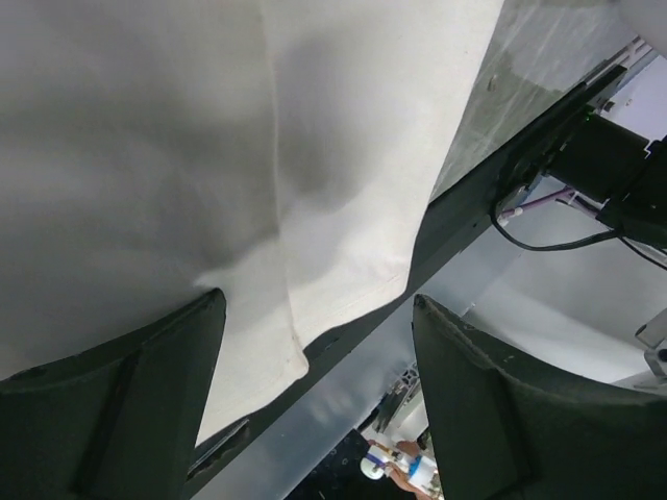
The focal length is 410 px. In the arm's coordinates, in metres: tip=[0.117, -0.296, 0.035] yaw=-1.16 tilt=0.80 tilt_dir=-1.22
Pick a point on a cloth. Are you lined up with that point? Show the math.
Cloth: pixel (248, 148)
Spot straight below the gripper: (271, 261)
Offset right in the image ~ 0.001 m
Offset up in the image ~ 0.054 m
Image right, in the arm's axes = (cos(yaw), sin(yaw)) = (cos(-1.16), sin(-1.16)) = (0.399, -0.917)
Image up, in the arm's axes = (-sin(yaw), cos(yaw)) = (0.917, 0.399)
Move = offset right * image right + offset up * image up = 0.001 * (0.399, -0.917) + 0.054 * (0.917, 0.399) = (0.050, 0.021) m
Target = tip + move = (0.117, -0.296) + (0.050, 0.021) = (0.167, -0.275) m
Length of the move = sqrt(0.050**2 + 0.021**2) = 0.054 m
Lined up (within 0.02 m)? 0.054 >= 0.02, so no
